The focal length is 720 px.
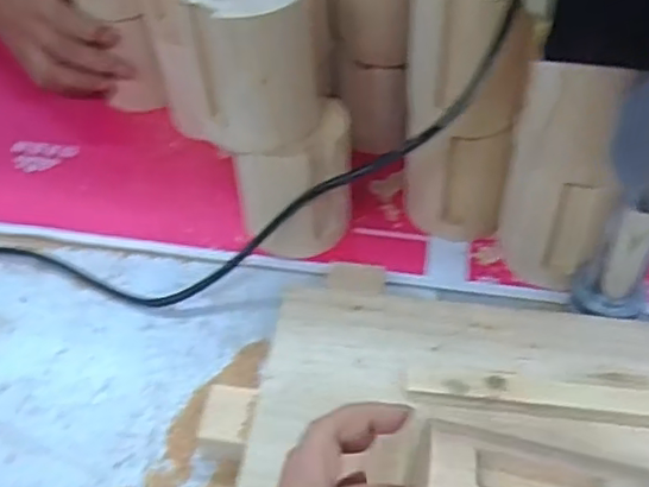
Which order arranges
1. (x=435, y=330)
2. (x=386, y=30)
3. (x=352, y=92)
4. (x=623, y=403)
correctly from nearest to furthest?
(x=623, y=403) < (x=435, y=330) < (x=386, y=30) < (x=352, y=92)

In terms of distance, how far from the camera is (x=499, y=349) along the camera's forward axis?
0.44 m

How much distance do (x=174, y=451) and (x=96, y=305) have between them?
136 mm

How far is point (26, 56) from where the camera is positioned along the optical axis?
2.045 ft

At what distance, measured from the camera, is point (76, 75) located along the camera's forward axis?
2.043 ft

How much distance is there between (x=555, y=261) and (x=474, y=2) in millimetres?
182

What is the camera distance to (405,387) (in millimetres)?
418

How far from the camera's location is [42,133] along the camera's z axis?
64.5cm

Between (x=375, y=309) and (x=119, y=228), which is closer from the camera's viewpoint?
(x=375, y=309)

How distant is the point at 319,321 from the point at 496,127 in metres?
0.17

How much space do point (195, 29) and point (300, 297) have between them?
0.18 metres

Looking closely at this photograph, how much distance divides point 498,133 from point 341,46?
14.5 centimetres

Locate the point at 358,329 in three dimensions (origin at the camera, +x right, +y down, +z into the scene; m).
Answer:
(0.021, 0.054, 0.455)

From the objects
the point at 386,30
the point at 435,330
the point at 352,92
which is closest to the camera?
the point at 435,330

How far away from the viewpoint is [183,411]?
45.2 cm

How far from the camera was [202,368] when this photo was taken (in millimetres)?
477

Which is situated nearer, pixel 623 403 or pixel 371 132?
pixel 623 403

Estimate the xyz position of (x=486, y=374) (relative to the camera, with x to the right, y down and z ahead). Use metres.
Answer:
(0.094, 0.076, 0.423)

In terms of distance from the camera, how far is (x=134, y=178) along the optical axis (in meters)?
0.61

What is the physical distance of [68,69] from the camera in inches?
24.37

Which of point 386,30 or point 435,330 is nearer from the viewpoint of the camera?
point 435,330

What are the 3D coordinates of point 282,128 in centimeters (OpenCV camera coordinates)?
(-2.6, -7.2, 44.8)

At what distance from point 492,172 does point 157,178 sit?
28.2cm
